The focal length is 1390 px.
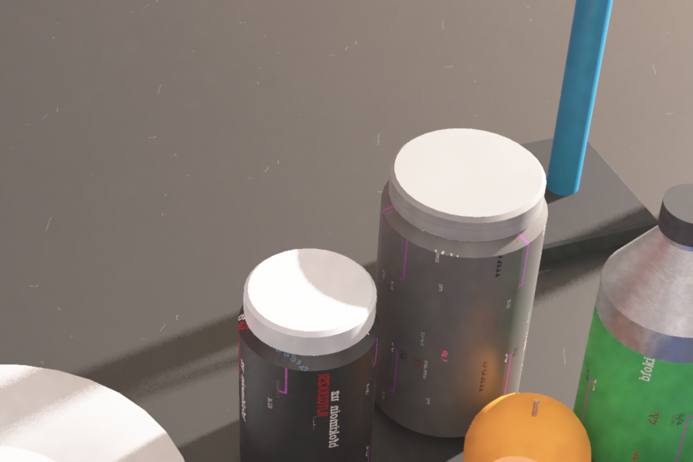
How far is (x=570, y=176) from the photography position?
85.5cm

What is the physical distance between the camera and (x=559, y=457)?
64.9 centimetres

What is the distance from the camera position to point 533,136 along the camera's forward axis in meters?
0.938

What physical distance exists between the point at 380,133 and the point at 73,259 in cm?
23.1

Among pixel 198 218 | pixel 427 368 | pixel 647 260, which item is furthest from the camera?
pixel 198 218

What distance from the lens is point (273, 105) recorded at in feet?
3.132

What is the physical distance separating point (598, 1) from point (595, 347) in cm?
21.7

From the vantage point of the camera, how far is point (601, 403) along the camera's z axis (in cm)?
67.2

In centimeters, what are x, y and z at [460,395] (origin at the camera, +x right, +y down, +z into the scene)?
(5.7, 8.3, 69.6)

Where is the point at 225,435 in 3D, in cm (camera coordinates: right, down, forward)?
(-6.2, 10.6, 71.7)

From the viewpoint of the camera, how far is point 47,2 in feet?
3.446

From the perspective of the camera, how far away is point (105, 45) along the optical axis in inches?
39.61

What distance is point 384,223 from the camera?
663mm

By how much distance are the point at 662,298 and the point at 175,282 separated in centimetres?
30.4

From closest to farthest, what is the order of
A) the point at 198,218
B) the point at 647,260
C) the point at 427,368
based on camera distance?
the point at 647,260 < the point at 427,368 < the point at 198,218

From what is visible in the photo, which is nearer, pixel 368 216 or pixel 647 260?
pixel 647 260

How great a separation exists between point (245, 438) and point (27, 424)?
0.120 metres

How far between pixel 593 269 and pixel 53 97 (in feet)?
1.268

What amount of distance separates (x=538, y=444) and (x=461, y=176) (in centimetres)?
13.0

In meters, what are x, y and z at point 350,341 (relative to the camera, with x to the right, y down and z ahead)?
(0.002, 0.049, 0.618)

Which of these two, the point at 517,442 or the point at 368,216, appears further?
the point at 368,216

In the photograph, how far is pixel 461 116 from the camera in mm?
954

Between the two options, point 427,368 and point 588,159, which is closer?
point 427,368
